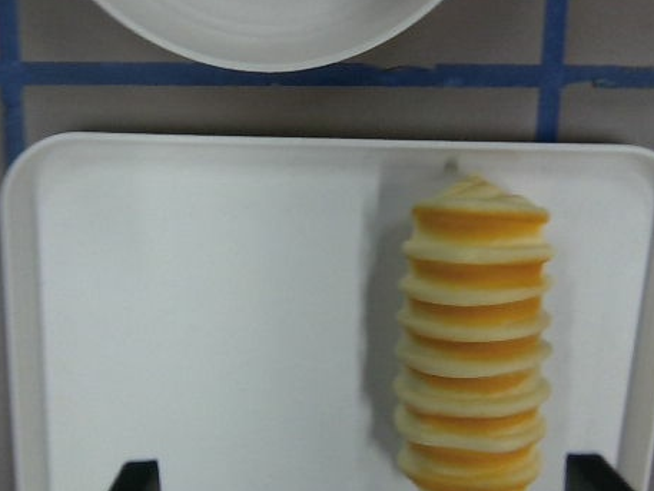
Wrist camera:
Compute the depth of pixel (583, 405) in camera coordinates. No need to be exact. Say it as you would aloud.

thirty-three centimetres

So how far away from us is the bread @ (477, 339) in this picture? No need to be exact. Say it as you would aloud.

twenty-seven centimetres

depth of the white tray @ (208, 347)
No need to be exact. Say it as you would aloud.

thirty-two centimetres

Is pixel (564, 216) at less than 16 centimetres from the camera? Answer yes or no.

no

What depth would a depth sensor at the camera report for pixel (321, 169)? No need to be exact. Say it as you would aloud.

thirty centimetres

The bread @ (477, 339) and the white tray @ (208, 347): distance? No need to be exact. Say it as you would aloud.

thirteen centimetres

